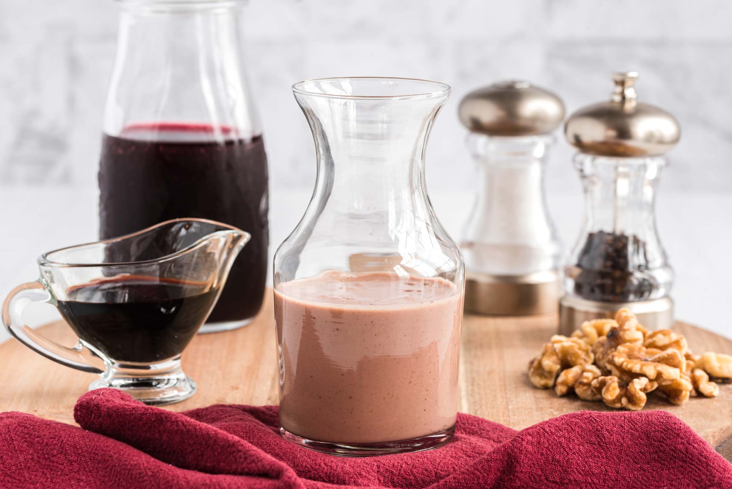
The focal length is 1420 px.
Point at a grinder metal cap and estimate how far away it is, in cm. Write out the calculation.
Position in the image: (623, 125)
Endpoints: (566, 123), (680, 128)
Size in pixels = √((680 − 566)² + (128 − 123)²) = 114 px
Physical size ≈ 5.6 cm
Depth = focal length × physical size ÷ size in pixels = 1420 × 5.6 ÷ 114 = 69.8 cm
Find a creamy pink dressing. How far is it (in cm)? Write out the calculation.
Position in the image: (368, 356)
Endpoints: (280, 362), (459, 351)
Size in pixels = √((459 − 280)² + (362 − 351)²) = 179 px
Physical size ≈ 7.0 cm
Depth = focal length × physical size ÷ size in pixels = 1420 × 7.0 ÷ 179 = 55.5 cm
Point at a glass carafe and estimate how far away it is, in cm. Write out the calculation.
Position in the image: (367, 280)
Endpoints: (367, 452), (370, 80)
Size in pixels = √((370 − 367)² + (452 − 80)²) = 372 px
Physical size ≈ 14.6 cm
Depth = focal length × physical size ÷ size in pixels = 1420 × 14.6 ÷ 372 = 55.7 cm
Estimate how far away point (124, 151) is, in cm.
70.9
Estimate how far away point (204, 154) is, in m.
0.709
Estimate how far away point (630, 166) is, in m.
0.714
